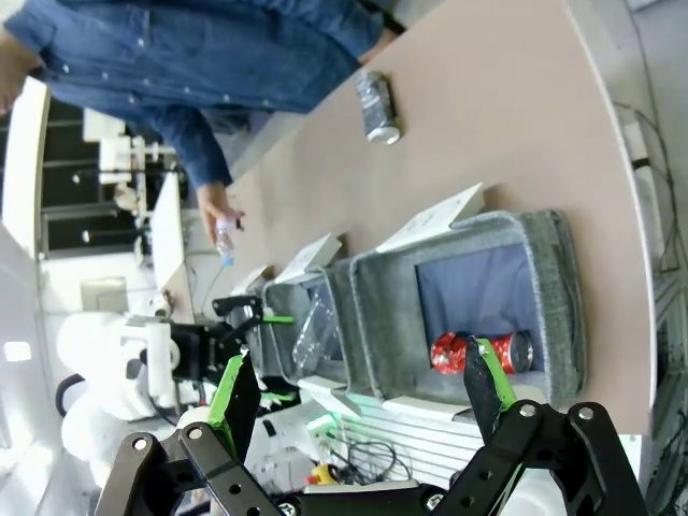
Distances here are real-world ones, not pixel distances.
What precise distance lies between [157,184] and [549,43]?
5.163m

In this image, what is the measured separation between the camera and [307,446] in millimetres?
1077

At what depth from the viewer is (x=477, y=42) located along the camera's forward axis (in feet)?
1.448

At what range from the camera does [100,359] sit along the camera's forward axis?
0.426m

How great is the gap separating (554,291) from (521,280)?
90 mm

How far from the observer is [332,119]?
0.735 m

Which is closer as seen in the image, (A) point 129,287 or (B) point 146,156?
(B) point 146,156

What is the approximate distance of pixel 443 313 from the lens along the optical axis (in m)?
0.550

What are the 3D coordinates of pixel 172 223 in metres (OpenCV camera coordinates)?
(-1.041, -0.255, 2.219)

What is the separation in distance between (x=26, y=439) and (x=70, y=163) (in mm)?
3953

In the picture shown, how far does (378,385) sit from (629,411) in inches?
13.47

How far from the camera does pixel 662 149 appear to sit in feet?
2.751

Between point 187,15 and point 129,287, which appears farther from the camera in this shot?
point 129,287

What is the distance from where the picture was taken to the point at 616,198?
1.091 feet

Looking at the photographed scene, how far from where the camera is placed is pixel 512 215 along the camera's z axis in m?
0.335

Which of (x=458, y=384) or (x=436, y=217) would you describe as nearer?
(x=436, y=217)

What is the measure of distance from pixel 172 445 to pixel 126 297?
19.615 ft

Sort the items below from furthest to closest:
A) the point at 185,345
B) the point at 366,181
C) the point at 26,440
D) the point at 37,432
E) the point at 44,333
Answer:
the point at 44,333
the point at 37,432
the point at 26,440
the point at 366,181
the point at 185,345

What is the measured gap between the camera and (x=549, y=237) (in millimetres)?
354

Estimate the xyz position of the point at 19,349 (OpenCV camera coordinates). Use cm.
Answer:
(-361.9, 94.5, 322.3)

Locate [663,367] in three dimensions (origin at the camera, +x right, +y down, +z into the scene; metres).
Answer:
(0.848, 0.270, 0.766)

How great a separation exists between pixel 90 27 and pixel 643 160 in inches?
52.72

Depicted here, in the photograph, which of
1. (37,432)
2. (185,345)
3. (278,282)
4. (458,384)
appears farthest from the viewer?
(37,432)
